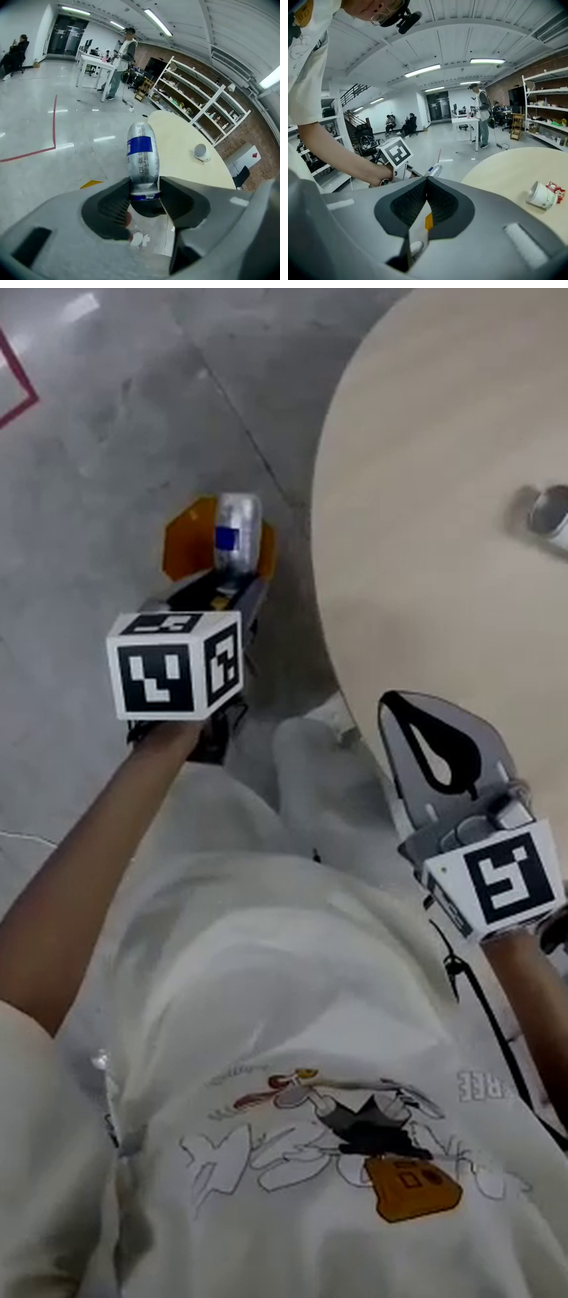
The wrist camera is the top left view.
- Let me know the depth of the spot at (207,105). (in metres) Return JSON.
- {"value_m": 1.90}
- From this vantage point, how far off is the spot at (216,105), in metres? Return JSON.
- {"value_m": 1.91}
- Tell me the distance between the camera and the spot at (173,67). (in metres) Return JSON.
- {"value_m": 2.69}
- Could you figure out which of the spot at (176,160) and the spot at (90,70) is farther away? Return JSON.
- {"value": "spot at (90,70)"}
- How far into the scene is the spot at (175,63), counting from the camera, in metres? Return JSON.
- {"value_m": 2.25}
- Along the viewing direction, how far away is the spot at (151,101), in metres? Return JSON.
- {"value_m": 3.52}
